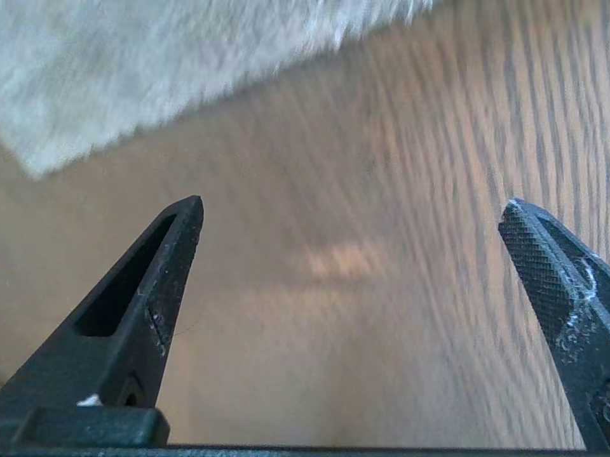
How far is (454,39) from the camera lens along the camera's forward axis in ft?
0.491

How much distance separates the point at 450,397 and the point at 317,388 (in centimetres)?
10.3

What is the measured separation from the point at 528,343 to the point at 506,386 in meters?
0.040

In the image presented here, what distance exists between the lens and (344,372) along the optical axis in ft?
0.954

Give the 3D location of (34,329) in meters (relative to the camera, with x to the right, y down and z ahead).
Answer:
(-0.304, 0.114, 0.470)

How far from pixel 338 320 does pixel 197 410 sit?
24.7cm

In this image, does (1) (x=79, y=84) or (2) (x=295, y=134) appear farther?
(1) (x=79, y=84)

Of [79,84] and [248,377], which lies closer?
[79,84]

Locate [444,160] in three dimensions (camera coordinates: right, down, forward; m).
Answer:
(0.061, -0.030, 0.177)

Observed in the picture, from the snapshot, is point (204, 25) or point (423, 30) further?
point (204, 25)

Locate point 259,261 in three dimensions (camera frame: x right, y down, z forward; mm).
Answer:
(-29, 21, 261)

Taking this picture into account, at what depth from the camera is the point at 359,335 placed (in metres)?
0.263

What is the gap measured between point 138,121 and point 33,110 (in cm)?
7.9

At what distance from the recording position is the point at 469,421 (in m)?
0.266

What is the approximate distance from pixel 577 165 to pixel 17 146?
1.095ft

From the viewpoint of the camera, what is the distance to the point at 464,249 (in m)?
0.198

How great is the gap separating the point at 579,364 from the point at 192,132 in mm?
202

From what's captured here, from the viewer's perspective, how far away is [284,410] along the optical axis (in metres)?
0.355

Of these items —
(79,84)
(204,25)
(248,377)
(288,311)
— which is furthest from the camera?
(248,377)

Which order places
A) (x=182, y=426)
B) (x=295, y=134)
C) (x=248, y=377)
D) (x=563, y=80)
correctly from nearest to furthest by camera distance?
(x=563, y=80), (x=295, y=134), (x=248, y=377), (x=182, y=426)

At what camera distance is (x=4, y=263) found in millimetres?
405

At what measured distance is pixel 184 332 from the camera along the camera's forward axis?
34.8 cm

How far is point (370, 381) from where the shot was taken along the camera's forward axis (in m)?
0.285
